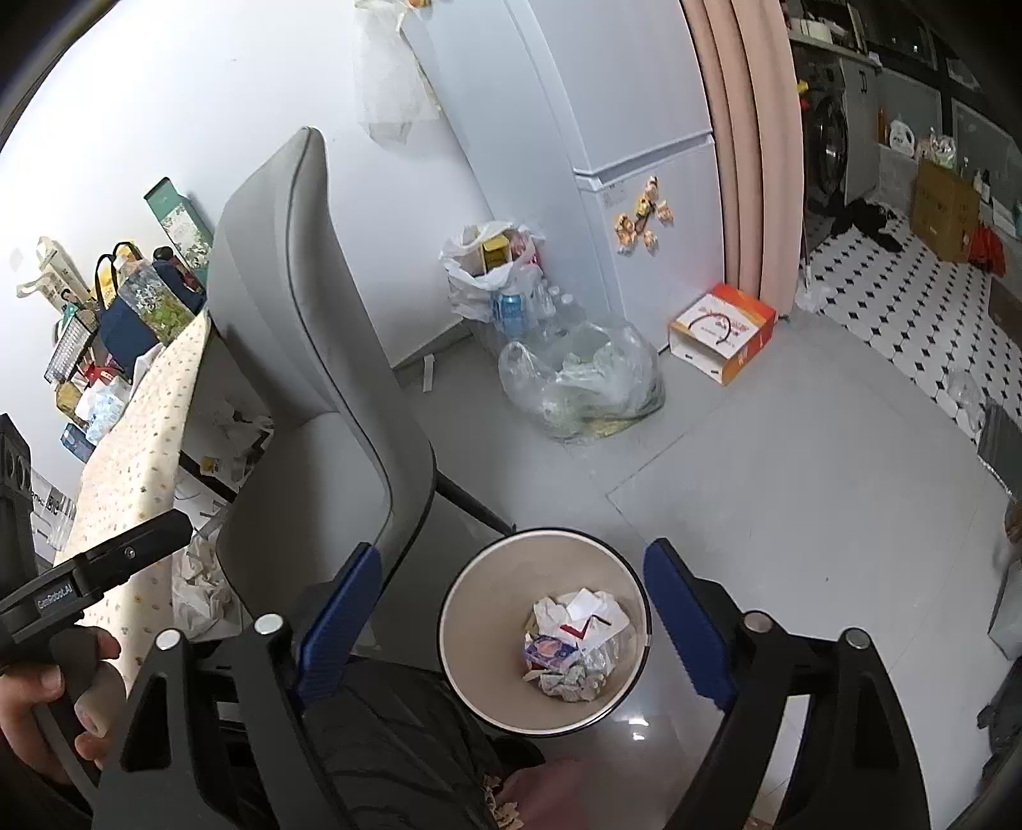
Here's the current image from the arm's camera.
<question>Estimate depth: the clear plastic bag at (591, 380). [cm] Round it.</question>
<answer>Close to 84 cm.</answer>
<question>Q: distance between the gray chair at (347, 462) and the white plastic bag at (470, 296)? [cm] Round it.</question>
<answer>I'd say 60 cm.</answer>
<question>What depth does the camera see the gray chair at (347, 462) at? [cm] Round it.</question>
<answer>It's about 59 cm away.</answer>
